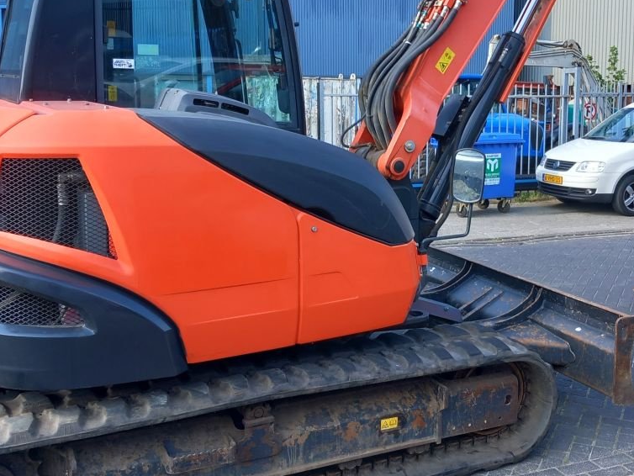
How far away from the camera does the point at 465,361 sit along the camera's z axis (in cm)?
427

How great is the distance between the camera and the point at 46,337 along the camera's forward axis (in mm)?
3489

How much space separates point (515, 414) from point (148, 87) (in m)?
2.47

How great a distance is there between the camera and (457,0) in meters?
4.86

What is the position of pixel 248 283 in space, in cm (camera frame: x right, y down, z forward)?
(-29, 19, 378)

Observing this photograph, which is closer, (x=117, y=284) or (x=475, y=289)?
(x=117, y=284)

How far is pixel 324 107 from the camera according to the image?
14163 mm

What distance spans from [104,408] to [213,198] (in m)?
0.97

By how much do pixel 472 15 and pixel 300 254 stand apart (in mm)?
1945

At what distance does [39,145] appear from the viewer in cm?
344

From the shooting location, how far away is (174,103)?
13.0ft

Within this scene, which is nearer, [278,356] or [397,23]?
[278,356]

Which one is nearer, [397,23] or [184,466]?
[184,466]

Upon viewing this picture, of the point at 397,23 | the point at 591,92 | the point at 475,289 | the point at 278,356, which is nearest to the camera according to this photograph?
the point at 278,356

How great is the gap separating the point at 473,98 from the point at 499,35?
60 centimetres

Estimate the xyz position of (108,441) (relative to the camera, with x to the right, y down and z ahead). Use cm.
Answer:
(-87, 85, 380)

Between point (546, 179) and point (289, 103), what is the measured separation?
33.3 ft

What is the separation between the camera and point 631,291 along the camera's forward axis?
824 centimetres

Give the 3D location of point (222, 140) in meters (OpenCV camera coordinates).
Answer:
(-0.39, -0.40, 3.67)

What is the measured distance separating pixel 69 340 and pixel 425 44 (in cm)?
247

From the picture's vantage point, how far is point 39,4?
13.0 ft

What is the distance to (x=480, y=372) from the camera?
178 inches

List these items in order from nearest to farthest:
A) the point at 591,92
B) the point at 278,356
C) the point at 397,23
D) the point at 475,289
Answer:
the point at 278,356 → the point at 475,289 → the point at 591,92 → the point at 397,23
